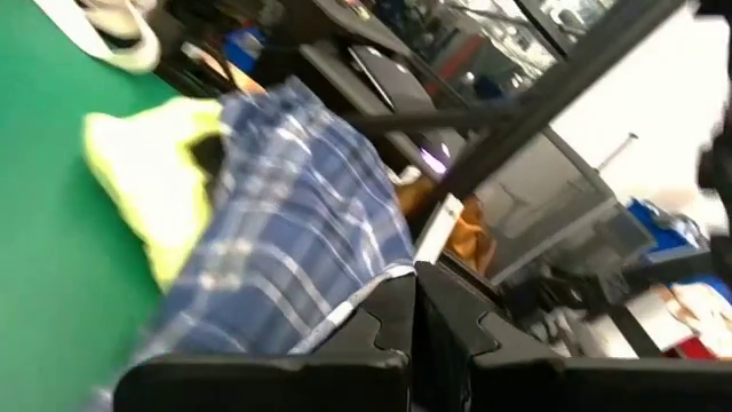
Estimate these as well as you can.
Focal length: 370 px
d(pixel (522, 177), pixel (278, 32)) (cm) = 174.7
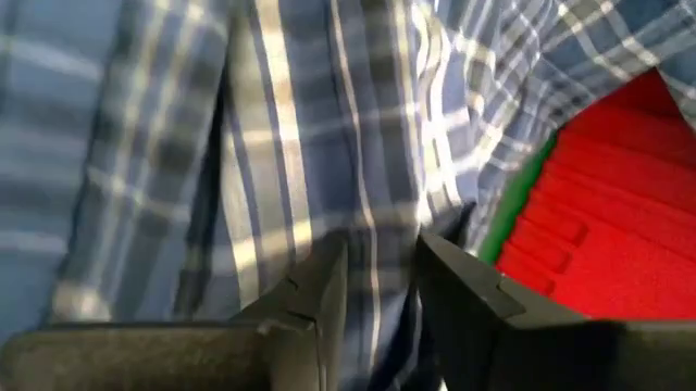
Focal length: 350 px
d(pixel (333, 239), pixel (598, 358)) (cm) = 6.8
